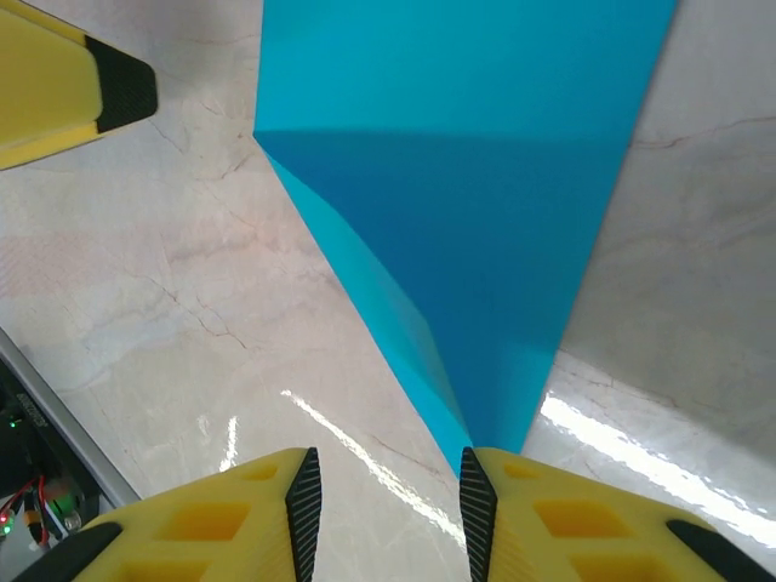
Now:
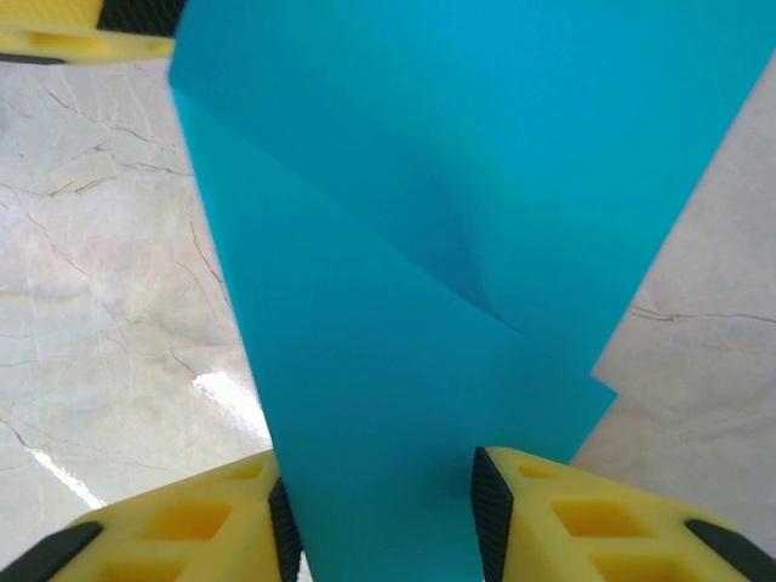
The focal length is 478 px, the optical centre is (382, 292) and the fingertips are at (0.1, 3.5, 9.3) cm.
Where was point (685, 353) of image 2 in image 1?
[693, 172]
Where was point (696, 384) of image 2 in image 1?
[708, 198]
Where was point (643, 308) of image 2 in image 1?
[645, 141]
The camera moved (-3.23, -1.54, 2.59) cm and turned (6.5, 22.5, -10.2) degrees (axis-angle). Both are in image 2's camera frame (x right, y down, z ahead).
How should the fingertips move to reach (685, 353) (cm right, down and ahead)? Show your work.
Match in image 1: (693, 172)
Lens distortion: small
Corrected for the turn = (693, 172) rotated by (-6.5, -22.5, 10.2) degrees = (478, 274)
Parallax in x = 478 - 685 = -207 px
Pixels from centre = 478 - 382 = 96 px
Depth = (focal length * move right - pixels from centre * move ahead) / parallax = (478 * (-3.23) - 96 * 2.59) / (-207) = (-1543.94 - 248.64) / (-207) = -1792.58 / (-207) = 8.7 cm
Right of the camera = (x - centre x) * depth / focal length = (685 - 382) * 8.7 / 478 = 5.5 cm
Down from the camera = (y - centre y) * depth / focal length = (353 - 292) * 8.7 / 478 = 1.1 cm
From the fingertips = (right, down, depth) - fingertips = (5.5, 1.1, 8.7) - (0.1, 3.5, 9.3) = (5.4, -2.4, -0.6) cm
Between the fingers? no
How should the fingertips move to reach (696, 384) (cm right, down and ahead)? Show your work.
Match in image 1: (708, 198)
Lens distortion: small
Corrected for the turn = (708, 198) rotated by (-6.5, -22.5, 10.2) degrees = (485, 298)
Parallax in x = 485 - 696 = -211 px
Pixels from centre = 485 - 382 = 103 px
Depth = (focal length * move right - pixels from centre * move ahead) / parallax = (478 * (-3.23) - 103 * 2.59) / (-211) = (-1543.94 - 266.77) / (-211) = -1810.71 / (-211) = 8.6 cm
Right of the camera = (x - centre x) * depth / focal length = (696 - 382) * 8.6 / 478 = 5.6 cm
Down from the camera = (y - centre y) * depth / focal length = (384 - 292) * 8.6 / 478 = 1.7 cm
From the fingertips = (right, down, depth) - fingertips = (5.6, 1.7, 8.6) - (0.1, 3.5, 9.3) = (5.5, -1.8, -0.7) cm
Between the fingers? no
